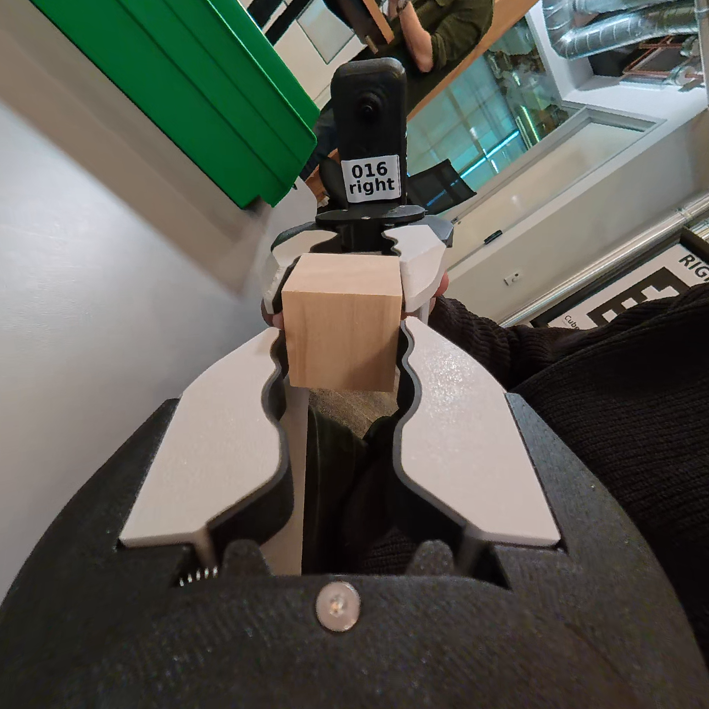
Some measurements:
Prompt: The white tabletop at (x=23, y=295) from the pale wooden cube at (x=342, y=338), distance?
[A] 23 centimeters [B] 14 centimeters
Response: B

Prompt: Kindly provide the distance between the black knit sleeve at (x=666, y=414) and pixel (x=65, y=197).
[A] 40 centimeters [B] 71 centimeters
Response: A

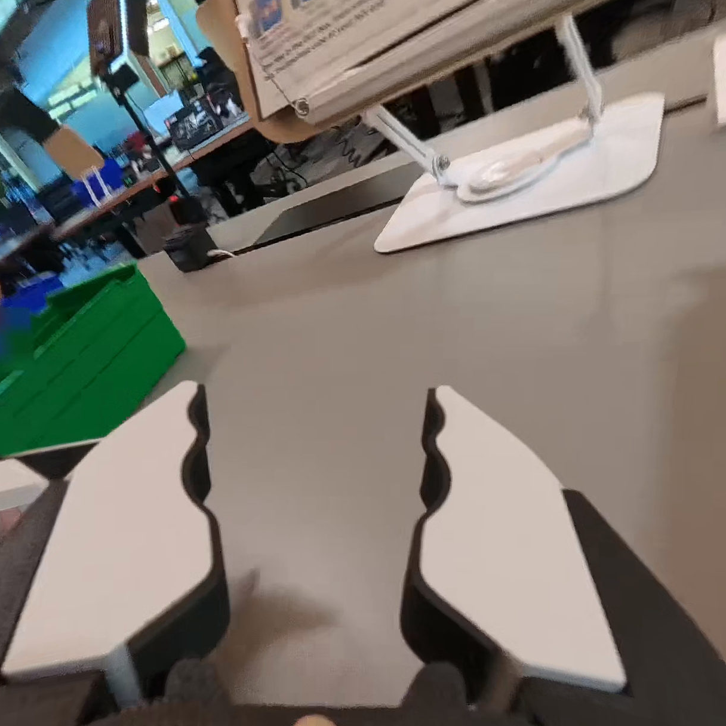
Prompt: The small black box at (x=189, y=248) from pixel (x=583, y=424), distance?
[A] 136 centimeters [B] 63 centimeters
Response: B

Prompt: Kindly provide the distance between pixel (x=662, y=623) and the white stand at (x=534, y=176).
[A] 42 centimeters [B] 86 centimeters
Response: A

